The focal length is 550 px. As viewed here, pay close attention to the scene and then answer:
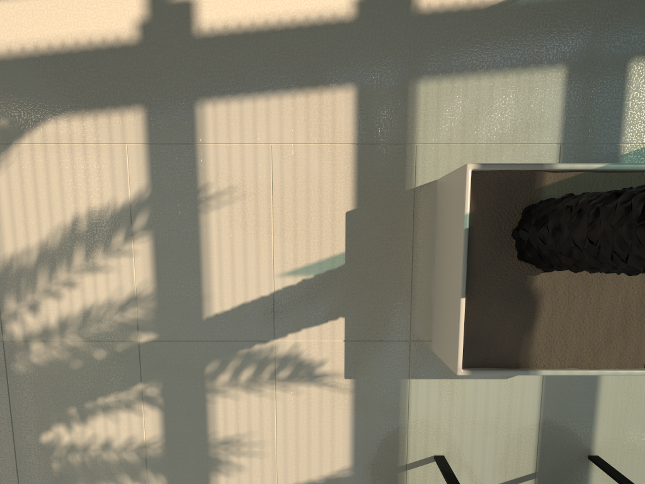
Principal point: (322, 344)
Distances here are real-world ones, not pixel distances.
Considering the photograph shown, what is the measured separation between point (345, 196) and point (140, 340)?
1496mm

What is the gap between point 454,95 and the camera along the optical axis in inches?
121

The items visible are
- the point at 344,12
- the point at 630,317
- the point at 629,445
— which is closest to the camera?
the point at 630,317

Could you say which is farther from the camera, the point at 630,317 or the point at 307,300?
the point at 307,300

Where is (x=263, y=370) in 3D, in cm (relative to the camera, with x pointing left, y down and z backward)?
(36, 16, -335)

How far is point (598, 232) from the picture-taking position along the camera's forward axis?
1.85 metres

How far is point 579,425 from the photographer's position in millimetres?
3419

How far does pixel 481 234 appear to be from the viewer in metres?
2.59

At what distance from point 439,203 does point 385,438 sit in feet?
4.74

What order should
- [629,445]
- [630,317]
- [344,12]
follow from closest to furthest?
[630,317] → [344,12] → [629,445]

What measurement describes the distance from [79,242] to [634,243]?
112 inches

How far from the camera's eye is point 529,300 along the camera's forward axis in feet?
8.75

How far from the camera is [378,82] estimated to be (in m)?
3.05

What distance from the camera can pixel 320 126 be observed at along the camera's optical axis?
310cm

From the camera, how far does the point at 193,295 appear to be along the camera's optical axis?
3.27 metres

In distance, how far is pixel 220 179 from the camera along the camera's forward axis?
10.3ft

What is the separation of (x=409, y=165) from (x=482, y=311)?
1.02 meters

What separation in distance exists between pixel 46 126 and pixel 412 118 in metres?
2.06

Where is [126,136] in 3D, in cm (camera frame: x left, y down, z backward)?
(111, -117, -311)

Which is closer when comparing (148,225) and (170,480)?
(148,225)

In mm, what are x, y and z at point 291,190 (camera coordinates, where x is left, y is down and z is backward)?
(176, -887, -3160)

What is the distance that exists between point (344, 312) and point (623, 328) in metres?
1.48

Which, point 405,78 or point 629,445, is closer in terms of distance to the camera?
point 405,78
